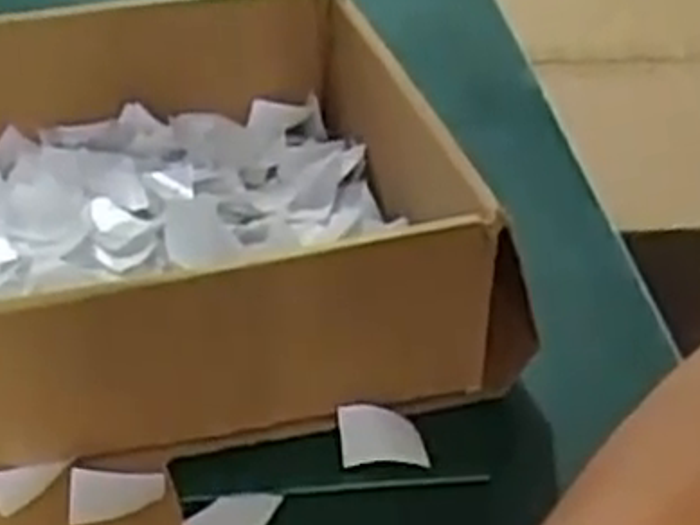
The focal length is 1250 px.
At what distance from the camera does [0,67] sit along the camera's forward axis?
1.703ft

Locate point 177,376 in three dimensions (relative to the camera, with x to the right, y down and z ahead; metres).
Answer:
(-0.054, 0.036, 0.388)

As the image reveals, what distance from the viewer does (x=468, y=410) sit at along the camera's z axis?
43.0cm

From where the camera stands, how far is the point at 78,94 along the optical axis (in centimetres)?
53.8

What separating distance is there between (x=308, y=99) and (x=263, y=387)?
189 mm

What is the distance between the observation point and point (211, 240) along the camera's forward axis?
466 millimetres

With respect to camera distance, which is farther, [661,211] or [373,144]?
[661,211]

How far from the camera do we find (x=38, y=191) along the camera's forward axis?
47.0 cm

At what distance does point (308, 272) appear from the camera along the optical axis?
380 millimetres

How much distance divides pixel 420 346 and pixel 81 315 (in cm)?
11.4

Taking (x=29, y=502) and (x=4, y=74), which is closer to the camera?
(x=29, y=502)

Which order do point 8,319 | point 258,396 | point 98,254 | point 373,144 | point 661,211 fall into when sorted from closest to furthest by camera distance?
point 8,319, point 258,396, point 98,254, point 373,144, point 661,211

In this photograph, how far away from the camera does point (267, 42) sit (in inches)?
21.57

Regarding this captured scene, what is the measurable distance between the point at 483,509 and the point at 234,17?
25.6cm

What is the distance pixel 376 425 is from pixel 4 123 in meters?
0.23

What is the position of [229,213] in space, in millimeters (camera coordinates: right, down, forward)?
(-48, -20, 498)

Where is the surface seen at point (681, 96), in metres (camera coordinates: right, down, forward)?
(0.205, -0.104, 0.816)

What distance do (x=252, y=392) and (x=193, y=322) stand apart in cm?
4.0

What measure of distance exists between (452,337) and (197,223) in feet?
0.36

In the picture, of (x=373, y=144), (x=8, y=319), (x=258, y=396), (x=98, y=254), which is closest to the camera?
(x=8, y=319)

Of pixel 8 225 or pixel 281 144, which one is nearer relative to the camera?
pixel 8 225

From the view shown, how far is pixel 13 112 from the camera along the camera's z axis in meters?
0.53

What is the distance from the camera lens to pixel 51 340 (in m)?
0.36
